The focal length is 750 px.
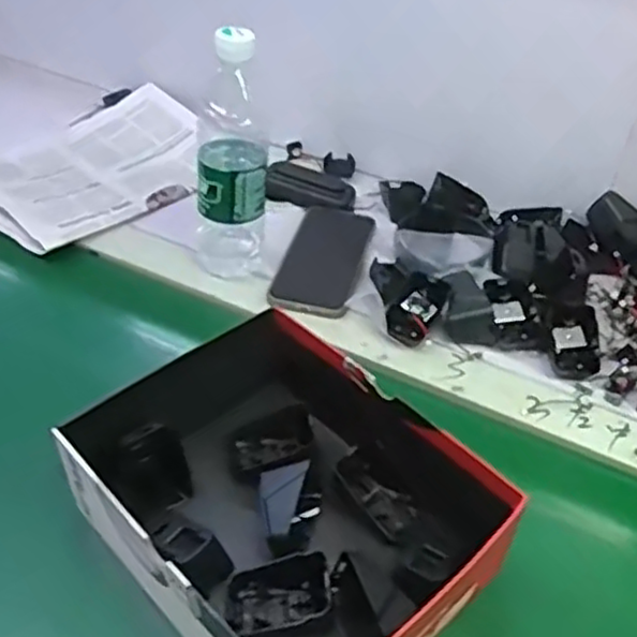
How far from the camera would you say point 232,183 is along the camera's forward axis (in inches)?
26.24

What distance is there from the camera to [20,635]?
121.1cm

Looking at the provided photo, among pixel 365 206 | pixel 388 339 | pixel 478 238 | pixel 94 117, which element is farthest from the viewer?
pixel 94 117

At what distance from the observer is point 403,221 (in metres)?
0.785

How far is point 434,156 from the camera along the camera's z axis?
1.217 metres

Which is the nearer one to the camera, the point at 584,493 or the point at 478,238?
the point at 584,493

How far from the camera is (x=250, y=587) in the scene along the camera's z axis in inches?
19.24

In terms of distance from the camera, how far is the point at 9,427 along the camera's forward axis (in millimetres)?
1093

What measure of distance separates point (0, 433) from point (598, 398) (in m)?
0.850

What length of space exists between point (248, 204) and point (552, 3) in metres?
0.652

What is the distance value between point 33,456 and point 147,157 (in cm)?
49.0

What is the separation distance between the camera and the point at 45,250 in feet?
2.436

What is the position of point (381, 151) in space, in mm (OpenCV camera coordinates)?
(106, -281, 1255)

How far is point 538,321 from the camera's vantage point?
2.227 ft

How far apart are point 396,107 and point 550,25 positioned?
26.8cm

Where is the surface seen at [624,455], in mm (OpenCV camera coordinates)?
(244, 108, 590)

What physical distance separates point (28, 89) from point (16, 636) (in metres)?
0.855

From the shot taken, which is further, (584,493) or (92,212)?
(92,212)

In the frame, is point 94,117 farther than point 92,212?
Yes

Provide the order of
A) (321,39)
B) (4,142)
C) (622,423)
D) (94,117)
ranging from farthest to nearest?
1. (321,39)
2. (4,142)
3. (94,117)
4. (622,423)

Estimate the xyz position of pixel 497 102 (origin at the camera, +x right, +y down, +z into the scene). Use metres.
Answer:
(0.277, -0.335, 1.149)

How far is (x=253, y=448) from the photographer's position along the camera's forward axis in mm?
579

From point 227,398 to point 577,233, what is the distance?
0.421 meters
